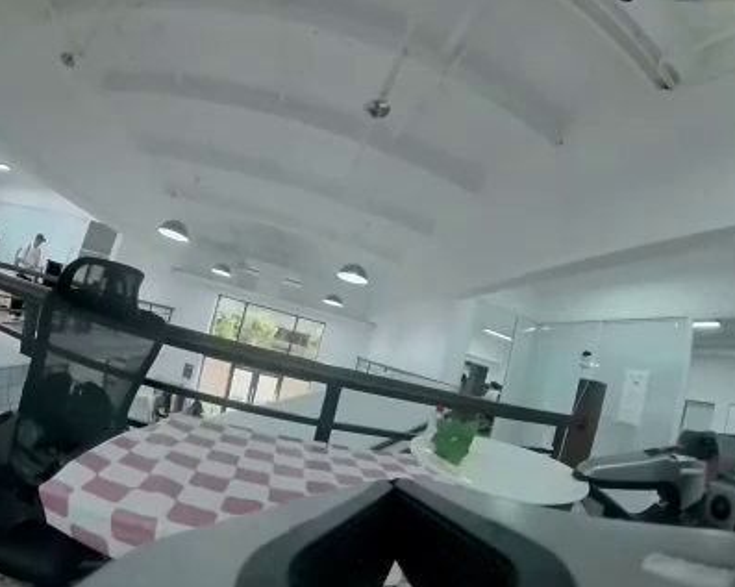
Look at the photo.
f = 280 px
Looking through the camera, the railing seen at column 250, row 358 is about 1.08 metres away.
The surface at column 245, row 169 has a depth from the camera of 4.74 metres.
The range from the camera to the surface at column 224, row 465 is 0.62 metres.
The camera is separated from the surface at column 211, row 241 by 6.31 metres.
Comparing the surface at column 286, row 124 with the surface at column 587, row 197, the nearer to the camera is the surface at column 587, row 197.
